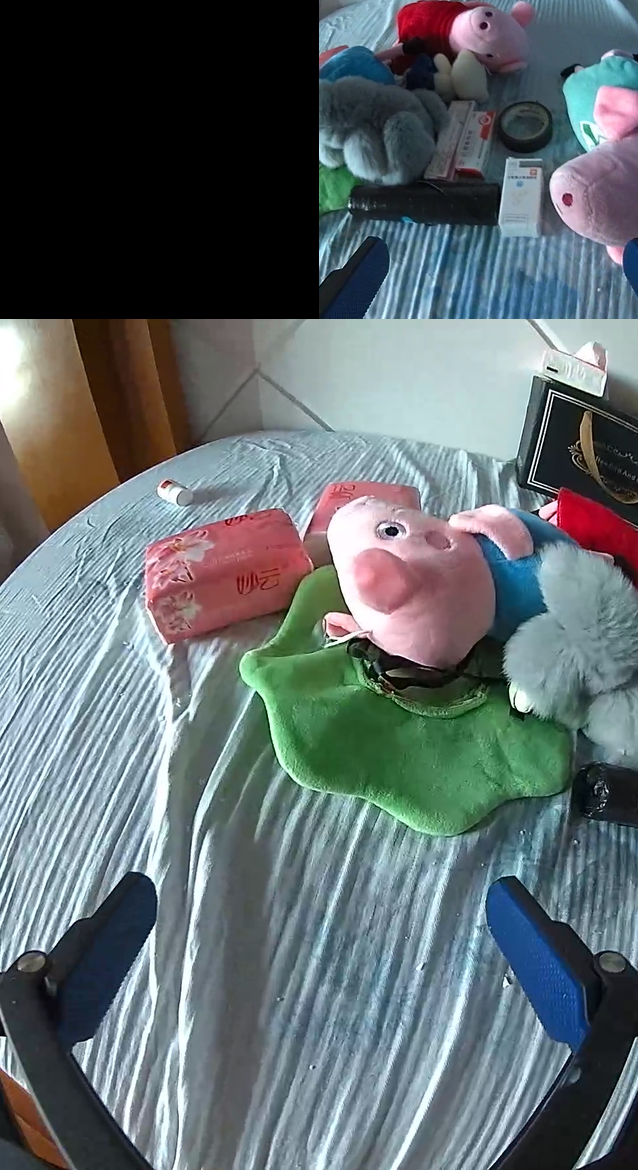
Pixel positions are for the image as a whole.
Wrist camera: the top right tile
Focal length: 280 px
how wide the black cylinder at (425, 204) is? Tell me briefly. About 1.5 inches.
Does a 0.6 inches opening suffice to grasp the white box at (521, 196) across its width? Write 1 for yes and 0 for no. 0
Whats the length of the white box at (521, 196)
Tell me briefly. Probably 2.5 inches.
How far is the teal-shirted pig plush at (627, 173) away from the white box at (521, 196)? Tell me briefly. I get 3.5 inches.
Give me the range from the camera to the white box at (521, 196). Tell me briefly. Somewhere near 8.6 inches.
